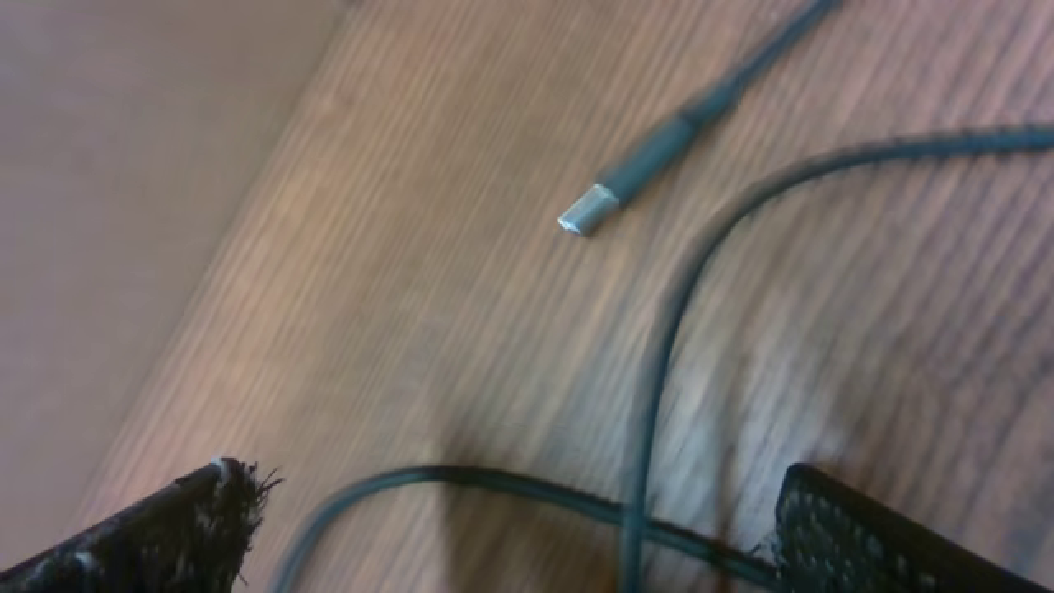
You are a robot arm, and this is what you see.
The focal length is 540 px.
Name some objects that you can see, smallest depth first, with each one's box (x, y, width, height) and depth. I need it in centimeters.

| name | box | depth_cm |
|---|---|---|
| black USB cable | [272, 124, 782, 469] | 12.0 |
| black USB cable | [558, 0, 284, 236] | 14.4 |

